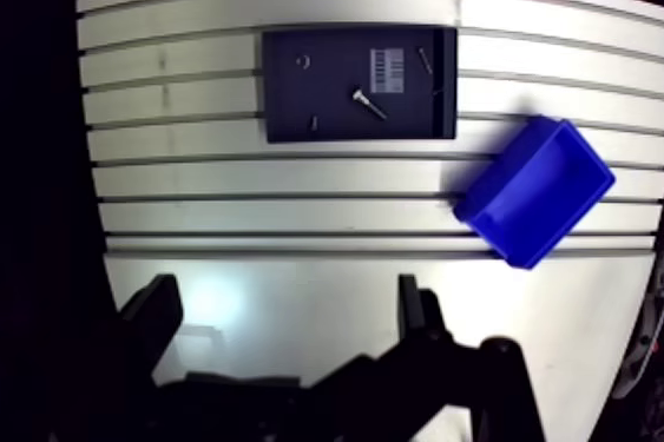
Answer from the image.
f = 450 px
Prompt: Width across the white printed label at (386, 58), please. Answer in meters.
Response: 0.037 m

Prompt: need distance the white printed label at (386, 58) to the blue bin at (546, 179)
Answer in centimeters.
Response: 24.8 cm

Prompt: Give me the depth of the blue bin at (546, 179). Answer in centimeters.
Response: 53.6 cm

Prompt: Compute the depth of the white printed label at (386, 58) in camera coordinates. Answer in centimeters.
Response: 47.3 cm

